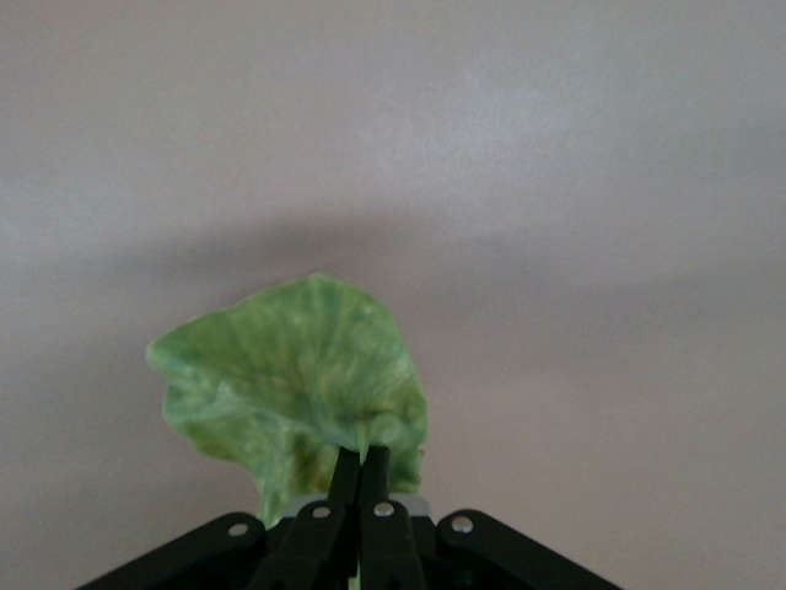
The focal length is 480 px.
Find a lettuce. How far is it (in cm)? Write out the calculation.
Location: (296, 374)
Opposite edges: (188, 437), (413, 367)
Size in pixels = √((413 − 188)² + (437 − 367)²) = 236 px
True size ≈ 8.1 cm
Depth = focal length × true size / size in pixels = 480 × 8.1 / 236 = 16.5 cm
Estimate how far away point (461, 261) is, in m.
0.294
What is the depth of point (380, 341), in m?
0.165
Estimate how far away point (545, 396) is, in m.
0.313
